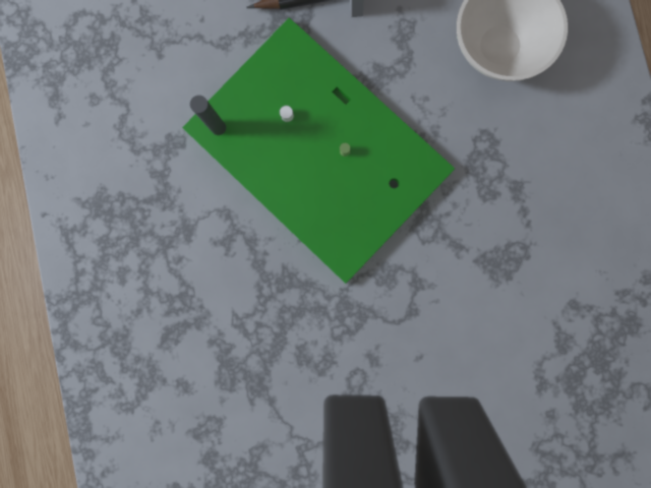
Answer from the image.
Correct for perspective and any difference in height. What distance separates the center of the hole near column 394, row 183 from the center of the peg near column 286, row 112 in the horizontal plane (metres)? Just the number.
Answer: 0.113
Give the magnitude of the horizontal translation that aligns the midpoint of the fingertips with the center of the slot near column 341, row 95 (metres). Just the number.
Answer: 0.200
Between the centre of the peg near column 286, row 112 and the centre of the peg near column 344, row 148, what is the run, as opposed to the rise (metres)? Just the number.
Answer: 0.061
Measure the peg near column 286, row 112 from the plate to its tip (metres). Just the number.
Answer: 0.011
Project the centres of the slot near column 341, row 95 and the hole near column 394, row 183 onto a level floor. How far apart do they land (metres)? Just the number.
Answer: 0.092
